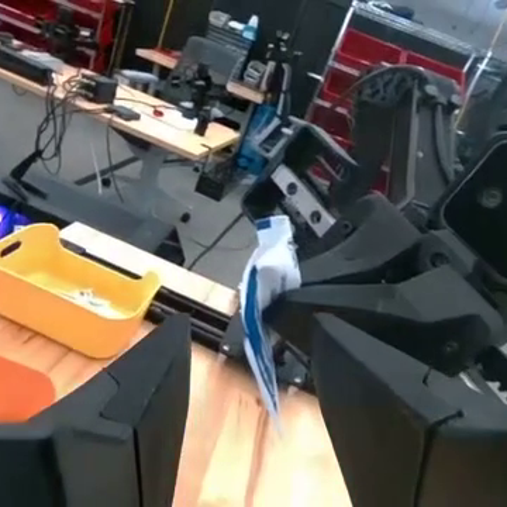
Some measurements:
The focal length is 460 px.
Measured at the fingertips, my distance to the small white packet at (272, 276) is 3.4 cm.
